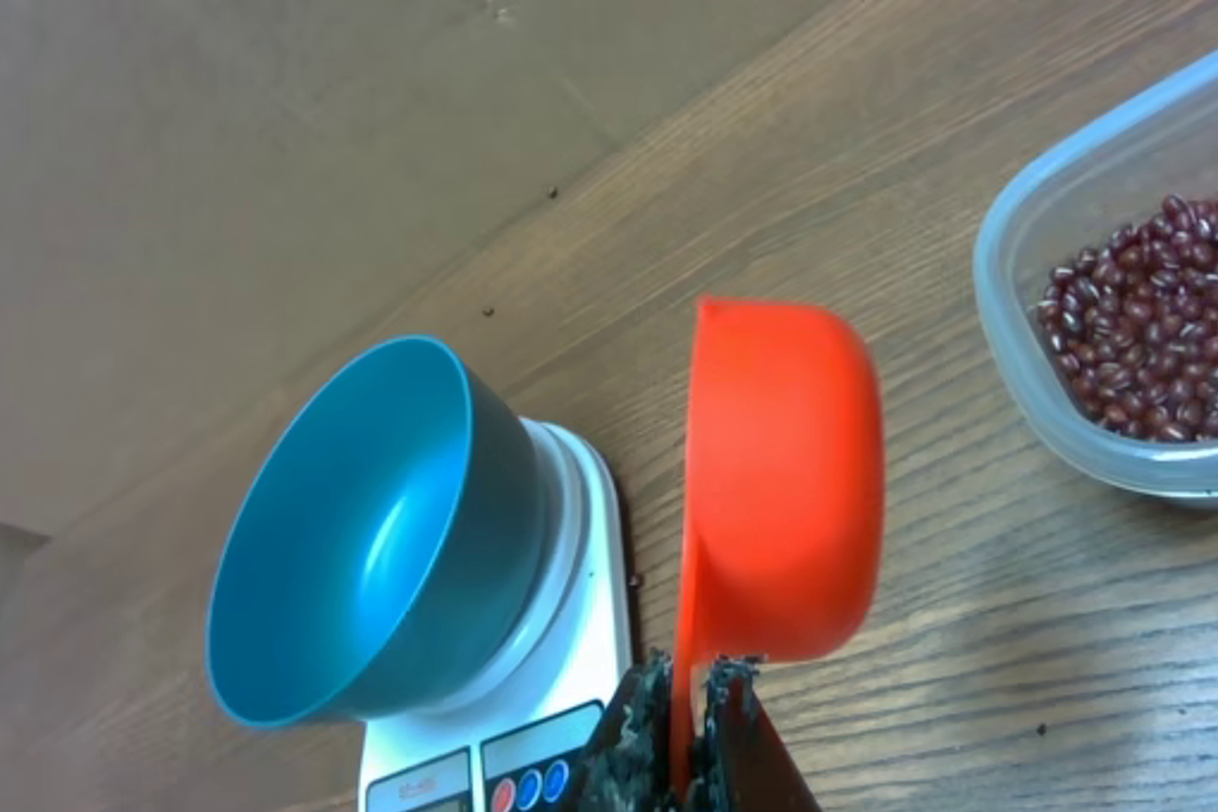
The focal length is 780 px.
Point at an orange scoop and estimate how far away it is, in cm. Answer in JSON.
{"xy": [784, 433], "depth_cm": 9.6}
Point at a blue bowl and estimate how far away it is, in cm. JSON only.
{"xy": [385, 538], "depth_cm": 39.1}
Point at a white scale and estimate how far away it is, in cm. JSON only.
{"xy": [469, 763], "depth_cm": 32.3}
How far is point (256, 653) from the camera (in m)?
0.333
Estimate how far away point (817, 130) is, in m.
0.415
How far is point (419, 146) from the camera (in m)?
0.512
